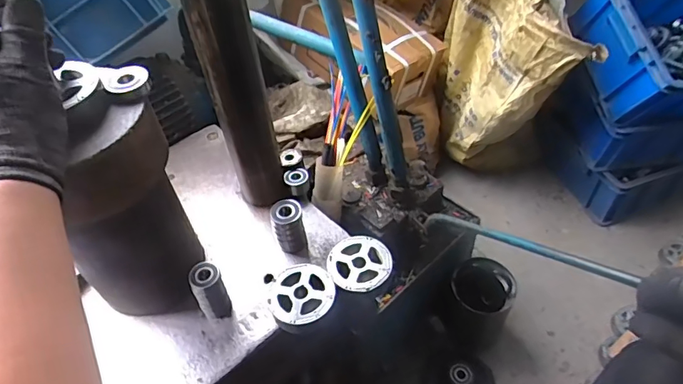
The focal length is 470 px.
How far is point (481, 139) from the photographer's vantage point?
3.756 feet

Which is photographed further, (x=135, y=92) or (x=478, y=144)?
(x=478, y=144)

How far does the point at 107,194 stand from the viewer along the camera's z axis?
0.422 metres

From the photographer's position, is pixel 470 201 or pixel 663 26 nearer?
pixel 663 26

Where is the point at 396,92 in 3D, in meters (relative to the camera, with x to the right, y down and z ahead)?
(0.130, -0.236, 1.110)

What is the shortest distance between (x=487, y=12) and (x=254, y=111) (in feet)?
2.286

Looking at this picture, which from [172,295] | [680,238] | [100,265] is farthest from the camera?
[680,238]

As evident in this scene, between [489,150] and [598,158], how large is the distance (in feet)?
0.887

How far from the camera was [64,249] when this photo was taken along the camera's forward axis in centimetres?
31.1

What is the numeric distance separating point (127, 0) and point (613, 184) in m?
1.076

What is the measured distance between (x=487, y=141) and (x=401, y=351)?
1.811 feet

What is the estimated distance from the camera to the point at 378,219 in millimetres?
762

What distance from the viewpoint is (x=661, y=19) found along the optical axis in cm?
103.3

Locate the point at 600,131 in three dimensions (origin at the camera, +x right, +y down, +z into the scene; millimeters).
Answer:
(574, -135, 1041)

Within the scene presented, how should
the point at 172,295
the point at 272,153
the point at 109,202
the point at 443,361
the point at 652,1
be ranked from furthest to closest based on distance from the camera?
the point at 652,1
the point at 443,361
the point at 272,153
the point at 172,295
the point at 109,202

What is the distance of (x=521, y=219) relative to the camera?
1.206 m

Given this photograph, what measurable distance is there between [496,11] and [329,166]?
57.5 centimetres

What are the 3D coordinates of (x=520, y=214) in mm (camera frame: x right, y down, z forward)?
(466, 59, 1220)

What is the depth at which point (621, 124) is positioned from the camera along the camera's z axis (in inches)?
39.05

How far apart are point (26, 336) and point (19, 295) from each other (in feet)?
0.087

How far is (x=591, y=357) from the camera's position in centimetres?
95.4

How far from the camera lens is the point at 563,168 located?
4.038 feet

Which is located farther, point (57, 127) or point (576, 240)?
point (576, 240)
